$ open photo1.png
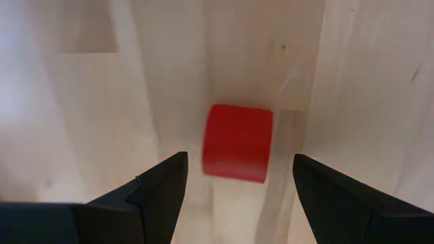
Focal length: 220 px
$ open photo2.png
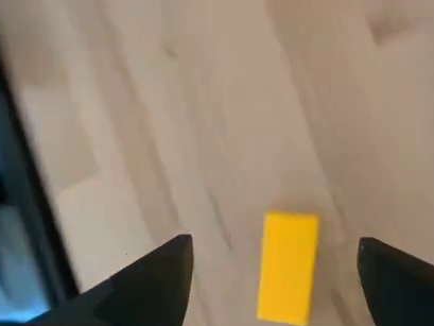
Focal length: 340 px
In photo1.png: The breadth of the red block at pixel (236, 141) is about 30 mm.
